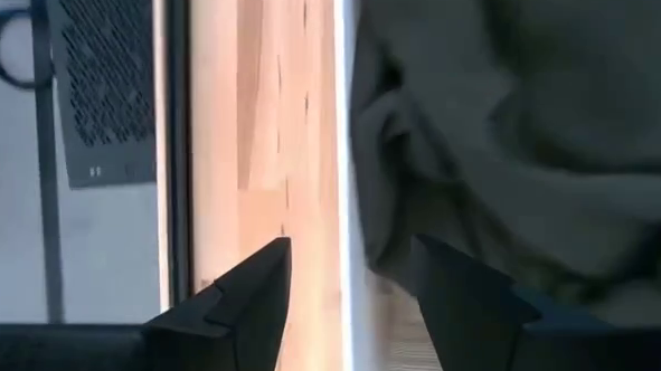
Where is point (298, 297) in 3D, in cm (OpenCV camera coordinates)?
(-3.4, 11.8, 37.9)

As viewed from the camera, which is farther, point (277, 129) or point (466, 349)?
point (277, 129)

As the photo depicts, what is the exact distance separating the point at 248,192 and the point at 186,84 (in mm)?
134

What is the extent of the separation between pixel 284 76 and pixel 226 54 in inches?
2.66

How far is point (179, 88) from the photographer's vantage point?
375 millimetres

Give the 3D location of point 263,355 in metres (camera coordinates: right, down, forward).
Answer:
(-0.013, 0.034, 0.071)

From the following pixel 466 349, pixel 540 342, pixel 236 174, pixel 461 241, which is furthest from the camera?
pixel 236 174

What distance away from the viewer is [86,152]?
55.9 centimetres

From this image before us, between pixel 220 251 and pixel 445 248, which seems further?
pixel 220 251

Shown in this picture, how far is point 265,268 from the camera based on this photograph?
78mm

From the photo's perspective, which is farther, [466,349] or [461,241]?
[461,241]

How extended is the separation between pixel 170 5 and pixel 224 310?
0.400 metres

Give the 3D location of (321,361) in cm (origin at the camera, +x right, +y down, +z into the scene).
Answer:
(-1.0, 18.6, 37.9)

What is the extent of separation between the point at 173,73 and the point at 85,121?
0.289m

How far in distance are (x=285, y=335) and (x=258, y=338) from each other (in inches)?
13.58

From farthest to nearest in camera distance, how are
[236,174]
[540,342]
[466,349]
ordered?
[236,174] → [466,349] → [540,342]

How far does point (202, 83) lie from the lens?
380 millimetres

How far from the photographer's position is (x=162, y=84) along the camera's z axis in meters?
0.373

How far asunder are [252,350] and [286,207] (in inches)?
12.32

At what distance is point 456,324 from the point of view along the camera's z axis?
80 millimetres

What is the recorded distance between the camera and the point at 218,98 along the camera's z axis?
37.9cm

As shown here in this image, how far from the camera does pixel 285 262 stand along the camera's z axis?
87 mm

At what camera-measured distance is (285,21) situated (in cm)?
36.1
